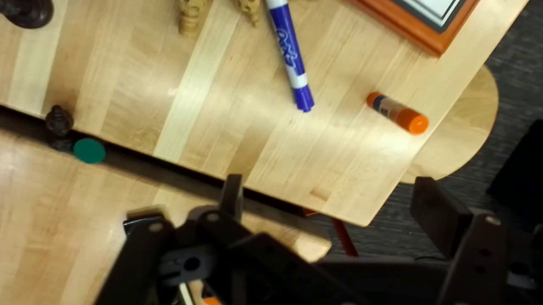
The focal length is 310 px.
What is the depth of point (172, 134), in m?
0.315
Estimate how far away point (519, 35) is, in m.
1.324
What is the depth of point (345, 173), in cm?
37.1
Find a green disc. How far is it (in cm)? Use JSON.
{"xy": [89, 151], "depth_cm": 30.2}
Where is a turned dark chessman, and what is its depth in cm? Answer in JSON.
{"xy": [29, 13], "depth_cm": 24.0}
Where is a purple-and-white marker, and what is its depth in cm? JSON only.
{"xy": [293, 48], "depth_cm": 28.1}
